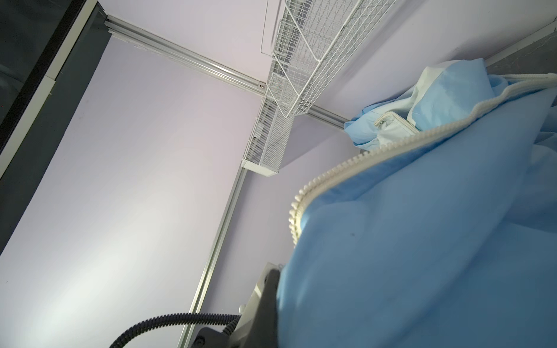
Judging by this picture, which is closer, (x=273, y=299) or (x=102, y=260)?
(x=273, y=299)

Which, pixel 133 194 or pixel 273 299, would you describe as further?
pixel 133 194

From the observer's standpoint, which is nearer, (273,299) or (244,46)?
(273,299)

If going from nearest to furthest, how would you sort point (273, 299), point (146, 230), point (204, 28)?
point (273, 299)
point (204, 28)
point (146, 230)

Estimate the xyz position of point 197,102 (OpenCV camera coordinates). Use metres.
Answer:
(-0.276, -0.229, 0.672)

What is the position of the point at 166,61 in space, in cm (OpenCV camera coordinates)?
(-38.0, -36.1, 66.8)

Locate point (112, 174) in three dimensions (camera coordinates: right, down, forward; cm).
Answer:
(-50.4, -0.1, 60.9)

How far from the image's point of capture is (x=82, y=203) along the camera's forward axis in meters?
0.589

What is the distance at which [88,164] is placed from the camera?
601mm

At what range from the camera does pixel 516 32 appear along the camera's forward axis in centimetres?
32.0

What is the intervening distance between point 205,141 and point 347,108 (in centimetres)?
50.3

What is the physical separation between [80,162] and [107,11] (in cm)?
44.8

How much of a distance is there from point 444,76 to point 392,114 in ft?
0.453

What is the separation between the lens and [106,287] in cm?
58.0

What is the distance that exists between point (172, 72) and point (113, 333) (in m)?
0.750

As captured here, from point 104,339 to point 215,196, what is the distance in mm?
454

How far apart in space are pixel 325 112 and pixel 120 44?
73.0 centimetres

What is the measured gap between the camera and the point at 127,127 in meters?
0.628

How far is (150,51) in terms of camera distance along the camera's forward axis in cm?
66.1

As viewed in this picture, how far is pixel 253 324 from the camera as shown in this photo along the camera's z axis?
0.065 metres

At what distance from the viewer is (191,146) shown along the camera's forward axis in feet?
2.150

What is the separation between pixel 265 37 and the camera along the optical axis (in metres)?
0.492

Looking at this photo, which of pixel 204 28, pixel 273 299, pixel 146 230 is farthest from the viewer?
pixel 146 230
